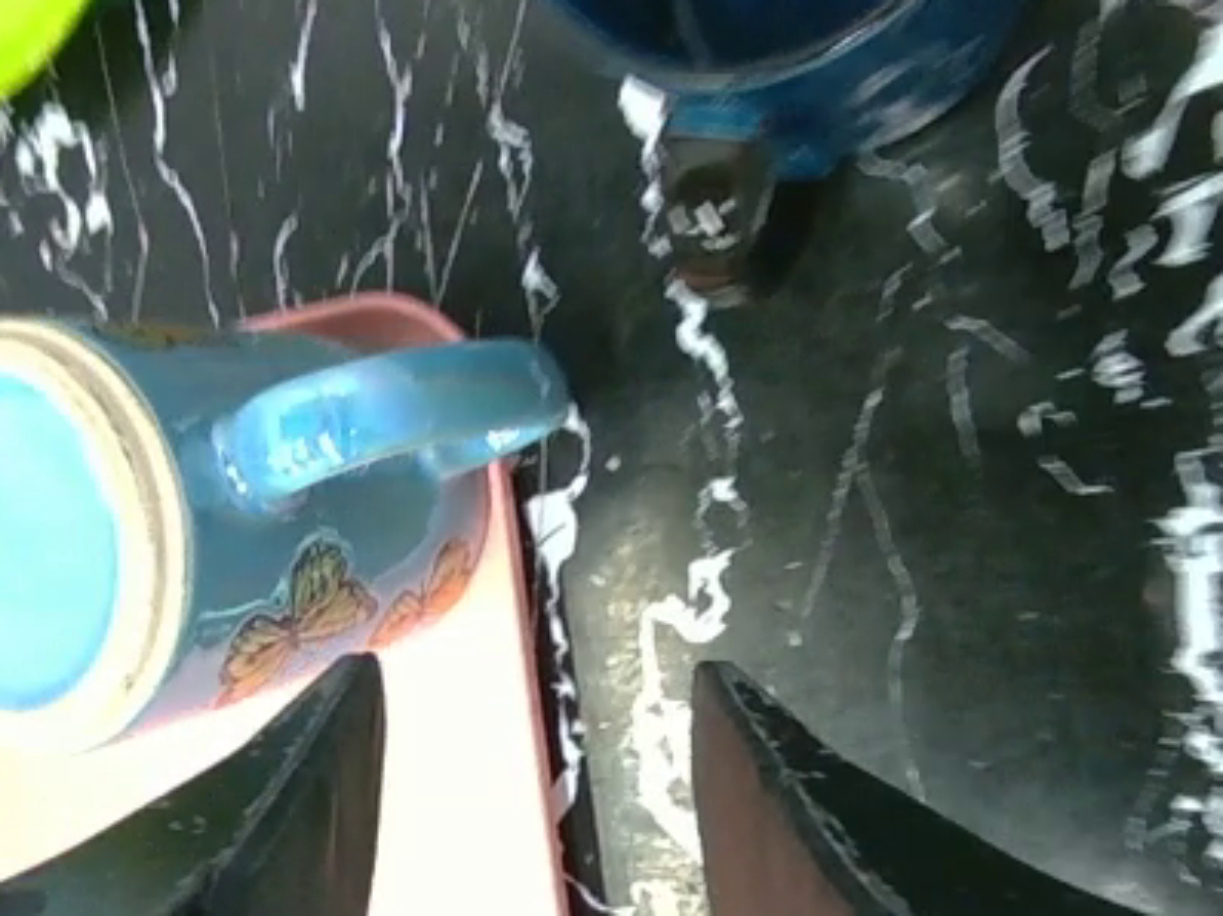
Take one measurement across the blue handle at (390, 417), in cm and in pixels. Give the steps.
True span ≈ 1.9 cm
Opposite edges: (378, 354), (398, 457)
Span in the image = √((398 - 378)² + (457 - 354)²) = 105 px
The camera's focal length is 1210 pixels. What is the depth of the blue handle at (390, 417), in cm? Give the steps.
Depth = focal length · true span / span in the image = 1210 · 1.9 / 105 = 21.9 cm
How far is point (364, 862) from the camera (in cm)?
13.6
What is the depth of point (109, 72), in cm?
35.0
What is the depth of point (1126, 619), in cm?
25.1
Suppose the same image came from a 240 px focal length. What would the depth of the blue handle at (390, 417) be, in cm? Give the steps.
Depth = focal length · true span / span in the image = 240 · 1.9 / 105 = 4.3 cm
